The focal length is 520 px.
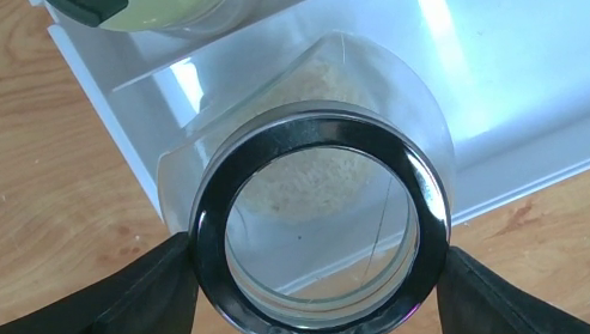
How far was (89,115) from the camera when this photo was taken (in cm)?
23.5

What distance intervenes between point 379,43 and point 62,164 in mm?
153

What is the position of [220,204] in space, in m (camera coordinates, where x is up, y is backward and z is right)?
(-0.009, -0.125, -0.018)

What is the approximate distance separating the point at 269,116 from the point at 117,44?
117 mm

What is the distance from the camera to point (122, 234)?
25.3cm

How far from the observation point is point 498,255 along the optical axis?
0.856 ft

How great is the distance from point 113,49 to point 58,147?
0.059 metres

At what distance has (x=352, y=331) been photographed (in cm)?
13.7

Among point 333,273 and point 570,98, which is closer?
point 333,273

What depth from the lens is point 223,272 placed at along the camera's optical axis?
0.131 meters

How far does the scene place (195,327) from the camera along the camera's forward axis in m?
0.271

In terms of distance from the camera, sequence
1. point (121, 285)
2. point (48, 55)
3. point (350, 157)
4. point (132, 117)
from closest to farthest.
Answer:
point (121, 285) < point (350, 157) < point (132, 117) < point (48, 55)

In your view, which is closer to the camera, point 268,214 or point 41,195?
point 268,214

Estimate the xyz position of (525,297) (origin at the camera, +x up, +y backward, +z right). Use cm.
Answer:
(-2.6, -9.8, 4.5)

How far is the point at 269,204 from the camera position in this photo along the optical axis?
0.130m

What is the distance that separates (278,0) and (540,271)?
0.624 feet

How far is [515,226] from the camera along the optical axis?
256 millimetres

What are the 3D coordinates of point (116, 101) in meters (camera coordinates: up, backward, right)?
(0.024, -0.197, -0.066)

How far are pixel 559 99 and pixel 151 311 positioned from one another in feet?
0.677

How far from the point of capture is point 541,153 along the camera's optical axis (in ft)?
0.733

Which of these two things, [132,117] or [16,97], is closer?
[132,117]

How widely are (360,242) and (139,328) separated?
0.060 meters

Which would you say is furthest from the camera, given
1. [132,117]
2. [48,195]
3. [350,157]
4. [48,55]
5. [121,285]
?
[48,195]
